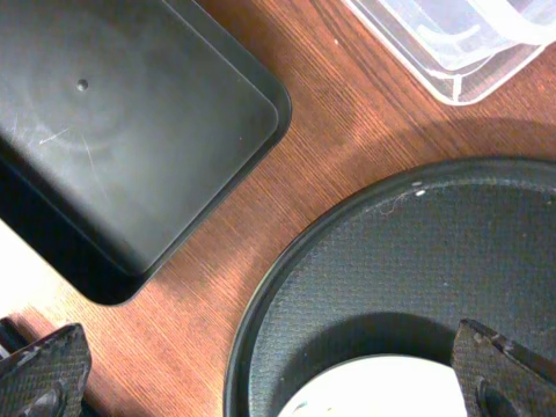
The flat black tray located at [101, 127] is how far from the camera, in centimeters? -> roughly 27.2 cm
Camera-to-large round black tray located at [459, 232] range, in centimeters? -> roughly 26.5 cm
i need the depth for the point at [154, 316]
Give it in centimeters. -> roughly 28.9 cm
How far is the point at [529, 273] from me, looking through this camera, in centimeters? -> roughly 26.6 cm
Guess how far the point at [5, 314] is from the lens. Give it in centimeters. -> roughly 29.6 cm
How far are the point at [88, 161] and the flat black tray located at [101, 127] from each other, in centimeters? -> roughly 2.7 cm
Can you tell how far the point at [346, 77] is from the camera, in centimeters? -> roughly 26.1 cm
